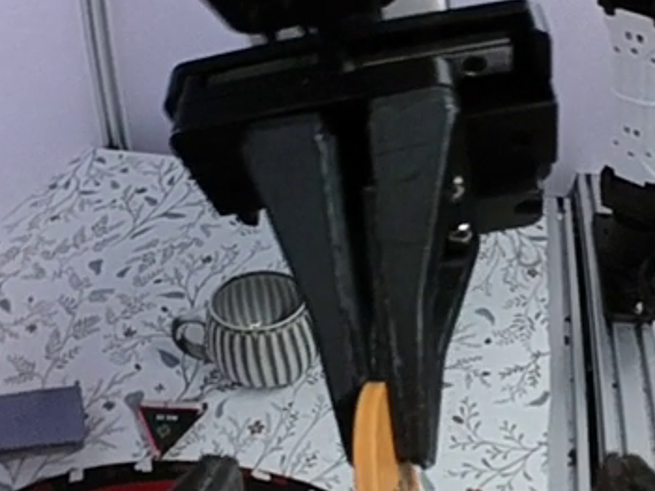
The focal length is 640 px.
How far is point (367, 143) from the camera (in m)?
0.15
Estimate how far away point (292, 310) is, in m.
0.54
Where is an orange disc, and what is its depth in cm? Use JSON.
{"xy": [388, 482], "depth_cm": 11.1}
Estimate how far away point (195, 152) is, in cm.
15.3
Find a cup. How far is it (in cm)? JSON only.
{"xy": [255, 327], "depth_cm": 48.8}
